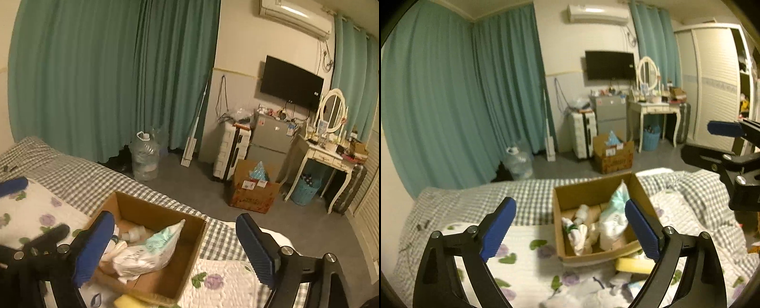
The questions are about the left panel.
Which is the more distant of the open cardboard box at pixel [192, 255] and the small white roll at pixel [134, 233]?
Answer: small white roll
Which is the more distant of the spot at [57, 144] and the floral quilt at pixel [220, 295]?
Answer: spot at [57, 144]
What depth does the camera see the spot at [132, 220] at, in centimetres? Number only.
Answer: 41.0
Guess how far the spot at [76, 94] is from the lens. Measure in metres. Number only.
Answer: 1.140
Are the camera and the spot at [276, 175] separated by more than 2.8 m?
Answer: No.
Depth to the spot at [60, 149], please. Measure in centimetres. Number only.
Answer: 110.5
